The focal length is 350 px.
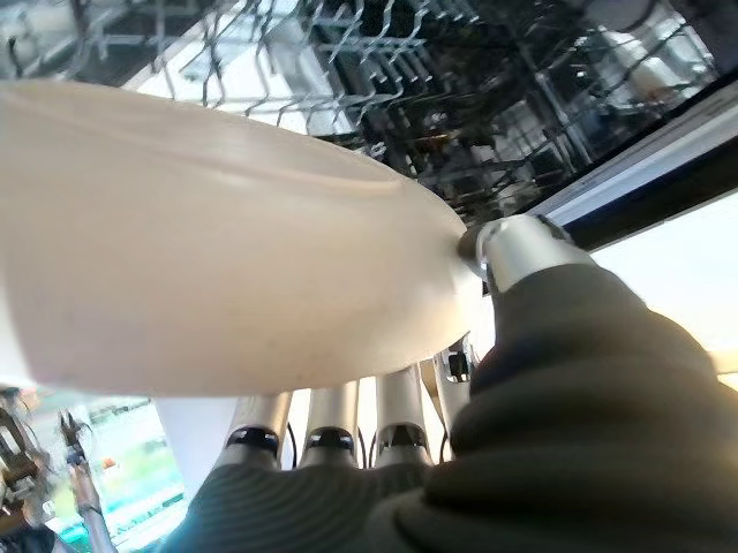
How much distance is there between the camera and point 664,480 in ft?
0.122

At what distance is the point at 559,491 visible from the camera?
0.040 m

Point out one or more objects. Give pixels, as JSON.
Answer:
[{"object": "beige plate", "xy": [209, 242]}]
